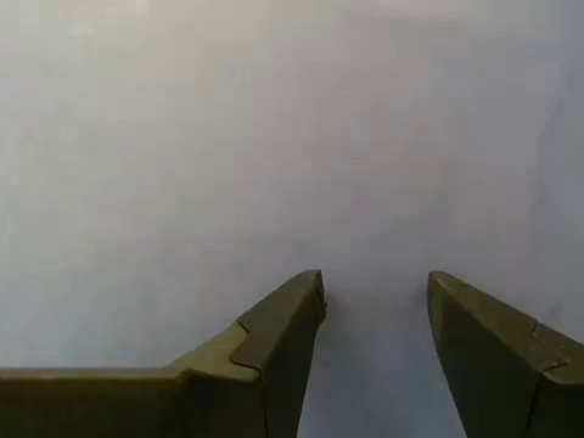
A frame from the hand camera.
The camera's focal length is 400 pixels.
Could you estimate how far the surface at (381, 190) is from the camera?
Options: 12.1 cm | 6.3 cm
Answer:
12.1 cm
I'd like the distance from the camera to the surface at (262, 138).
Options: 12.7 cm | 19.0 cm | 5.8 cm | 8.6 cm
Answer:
12.7 cm
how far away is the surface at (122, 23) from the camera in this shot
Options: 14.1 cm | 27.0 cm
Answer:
14.1 cm
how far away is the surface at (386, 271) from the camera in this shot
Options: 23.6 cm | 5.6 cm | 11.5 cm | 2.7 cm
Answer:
11.5 cm
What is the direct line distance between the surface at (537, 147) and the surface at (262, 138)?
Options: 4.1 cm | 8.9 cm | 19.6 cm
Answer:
8.9 cm
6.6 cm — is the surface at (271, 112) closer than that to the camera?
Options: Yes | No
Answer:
No
